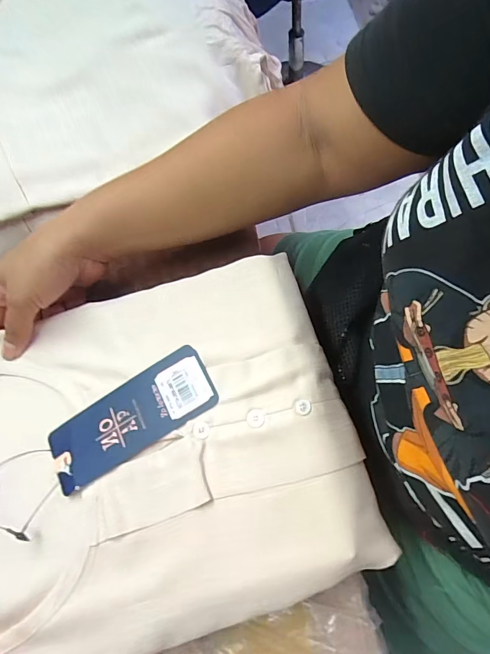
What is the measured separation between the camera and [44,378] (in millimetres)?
316

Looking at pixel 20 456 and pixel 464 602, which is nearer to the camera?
pixel 20 456

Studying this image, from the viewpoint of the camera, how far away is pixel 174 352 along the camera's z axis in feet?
0.960

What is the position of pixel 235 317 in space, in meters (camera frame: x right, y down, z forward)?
(-0.005, -0.010, 0.290)

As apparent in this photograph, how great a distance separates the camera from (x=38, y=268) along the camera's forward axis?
29.4 cm

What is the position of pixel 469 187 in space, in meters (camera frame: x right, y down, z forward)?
(0.102, -0.064, 0.162)

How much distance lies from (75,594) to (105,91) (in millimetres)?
408

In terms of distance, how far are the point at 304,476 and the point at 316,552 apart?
4.0cm

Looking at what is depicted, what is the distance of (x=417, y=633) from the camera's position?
381 millimetres

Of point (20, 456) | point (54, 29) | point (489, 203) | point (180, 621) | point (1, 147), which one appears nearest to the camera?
point (489, 203)

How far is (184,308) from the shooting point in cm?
30.2

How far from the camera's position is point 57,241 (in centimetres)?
29.0

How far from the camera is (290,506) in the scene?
25.0 centimetres

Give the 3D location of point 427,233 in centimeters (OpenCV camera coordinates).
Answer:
(9.4, -4.9, 18.9)

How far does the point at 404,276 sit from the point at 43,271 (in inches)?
9.86

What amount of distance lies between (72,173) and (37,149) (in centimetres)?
3.7

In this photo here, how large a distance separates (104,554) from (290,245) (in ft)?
1.370

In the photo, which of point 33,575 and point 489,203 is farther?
point 33,575

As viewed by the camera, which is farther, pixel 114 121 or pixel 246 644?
pixel 114 121

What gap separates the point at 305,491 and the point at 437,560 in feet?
0.650

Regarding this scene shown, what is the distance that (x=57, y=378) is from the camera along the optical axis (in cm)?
31.3

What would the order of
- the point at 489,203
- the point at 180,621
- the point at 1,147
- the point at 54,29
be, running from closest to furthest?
1. the point at 489,203
2. the point at 180,621
3. the point at 1,147
4. the point at 54,29

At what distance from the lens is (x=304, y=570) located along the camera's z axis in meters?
0.240
